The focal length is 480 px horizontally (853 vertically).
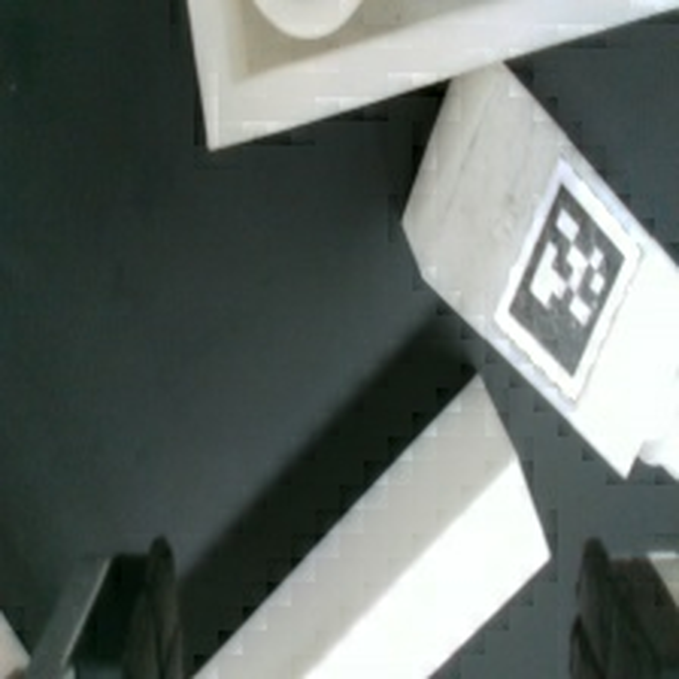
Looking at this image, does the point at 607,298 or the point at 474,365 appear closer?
the point at 607,298

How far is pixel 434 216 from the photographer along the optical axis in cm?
11.0

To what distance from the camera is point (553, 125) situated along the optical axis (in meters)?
0.10

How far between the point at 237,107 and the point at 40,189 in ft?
0.22

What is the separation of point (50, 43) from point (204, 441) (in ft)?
0.24

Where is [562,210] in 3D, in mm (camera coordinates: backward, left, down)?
(-103, -47, -15)

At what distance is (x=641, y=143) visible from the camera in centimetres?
13.7

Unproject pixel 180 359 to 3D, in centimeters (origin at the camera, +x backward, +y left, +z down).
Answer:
(-14.2, 4.9, 0.4)

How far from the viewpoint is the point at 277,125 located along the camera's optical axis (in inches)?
3.96

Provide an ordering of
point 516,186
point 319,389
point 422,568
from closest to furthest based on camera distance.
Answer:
1. point 516,186
2. point 422,568
3. point 319,389

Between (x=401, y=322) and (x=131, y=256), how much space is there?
7.8cm

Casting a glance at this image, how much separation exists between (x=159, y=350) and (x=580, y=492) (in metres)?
0.14

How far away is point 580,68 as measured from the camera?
0.433 ft

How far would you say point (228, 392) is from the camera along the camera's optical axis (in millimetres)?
145

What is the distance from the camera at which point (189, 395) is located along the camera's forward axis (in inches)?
5.68

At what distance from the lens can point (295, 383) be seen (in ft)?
0.48

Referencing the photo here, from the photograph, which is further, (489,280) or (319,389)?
(319,389)

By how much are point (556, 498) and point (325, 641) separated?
3.20 inches

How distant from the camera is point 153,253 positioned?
0.444ft

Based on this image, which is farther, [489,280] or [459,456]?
[459,456]

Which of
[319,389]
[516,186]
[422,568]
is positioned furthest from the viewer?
[319,389]

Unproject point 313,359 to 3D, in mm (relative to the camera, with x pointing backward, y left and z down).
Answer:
(-144, 9, 4)

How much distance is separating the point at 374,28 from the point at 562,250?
1.92 inches
